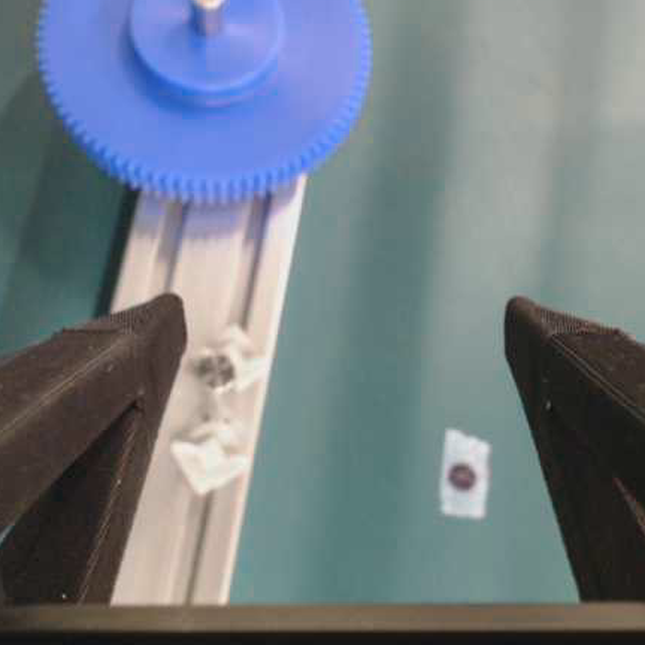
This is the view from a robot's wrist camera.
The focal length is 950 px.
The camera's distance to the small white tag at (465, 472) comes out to 35.3 centimetres.
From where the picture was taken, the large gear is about 32.9 centimetres away.
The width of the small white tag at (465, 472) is 1.7 centimetres.
